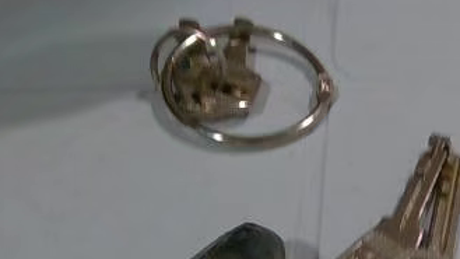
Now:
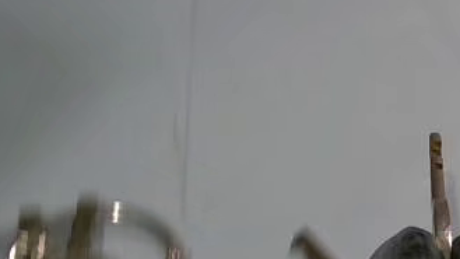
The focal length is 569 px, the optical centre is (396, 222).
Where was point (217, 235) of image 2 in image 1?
[365, 76]
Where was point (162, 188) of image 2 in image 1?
[314, 26]
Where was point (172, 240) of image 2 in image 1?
[322, 72]
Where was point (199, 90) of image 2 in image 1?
out of view
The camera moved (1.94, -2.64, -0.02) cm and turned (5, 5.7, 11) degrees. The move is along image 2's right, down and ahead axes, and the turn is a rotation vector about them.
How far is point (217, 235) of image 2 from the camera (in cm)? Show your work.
Same point in image 1: (365, 76)
Lens distortion: small
Without the rotation = (365, 76) rotated by (-5, -5.7, -11) degrees = (287, 140)
Parallax in y = 140 − 235 = -95 px
Pixels from centre = 140 − 222 = -82 px
Depth = (focal length × move down − pixels from centre × move ahead) ÷ parallax = (569 × (-2.64) − (-82) × (-0.02)) ÷ (-95) = (-1502.16 − 1.64) ÷ (-95) = -1503.8 ÷ (-95) = 15.8 cm
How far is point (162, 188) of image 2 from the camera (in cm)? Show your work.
Same point in image 1: (314, 26)
Lens distortion: small
Without the rotation = (314, 26) rotated by (-5, -5.7, -11) degrees = (227, 100)
Parallax in y = 100 − 188 = -88 px
Pixels from centre = 100 − 222 = -122 px
Depth = (focal length × move down − pixels from centre × move ahead) ÷ parallax = (569 × (-2.64) − (-122) × (-0.02)) ÷ (-88) = (-1502.16 − 2.44) ÷ (-88) = -1504.6 ÷ (-88) = 17.1 cm
